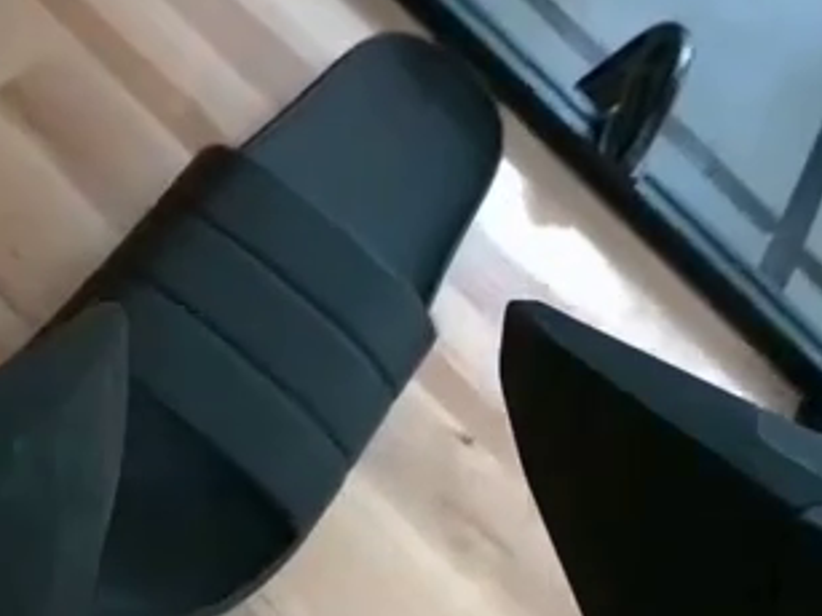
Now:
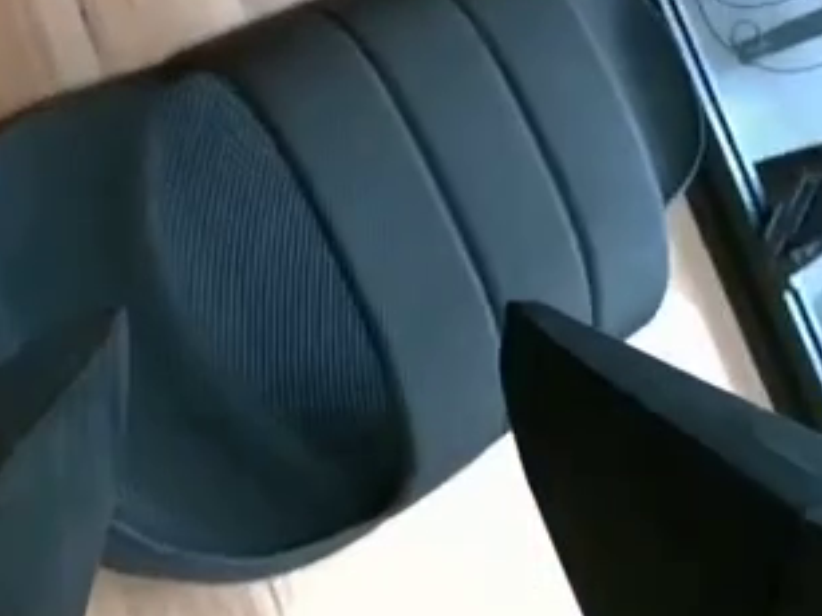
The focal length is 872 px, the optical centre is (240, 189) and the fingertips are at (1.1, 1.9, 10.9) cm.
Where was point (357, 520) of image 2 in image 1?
[277, 554]
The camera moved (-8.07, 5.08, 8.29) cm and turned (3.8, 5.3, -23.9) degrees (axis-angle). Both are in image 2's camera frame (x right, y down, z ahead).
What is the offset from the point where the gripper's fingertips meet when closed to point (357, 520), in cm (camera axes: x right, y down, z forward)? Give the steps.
In image 1: (277, 554)
Lens distortion: small
Corrected for the turn = (277, 554) rotated by (-3.8, -5.3, 23.9) degrees = (29, 592)
Shift in x = 29 - 357 = -328 px
Pixels from centre = 29 - 240 = -211 px
Depth = (focal length · move right - pixels from centre · move ahead) / shift = (872 · (-8.07) - (-211) · 8.29) / (-328) = (-7037.04 - (-1749.19)) / (-328) = -5287.85 / (-328) = 16.1 cm
Right of the camera = (x - centre x) · depth / focal length = (357 - 240) · 16.1 / 872 = 2.2 cm
Down from the camera = (y - centre y) · depth / focal length = (520 - 189) · 16.1 / 872 = 6.1 cm
Offset = (right, down, depth) - fingertips = (2.2, 6.1, 16.1) - (1.1, 1.9, 10.9) = (1.1, 4.2, 5.2) cm
Would the fingertips close on that exact spot? no
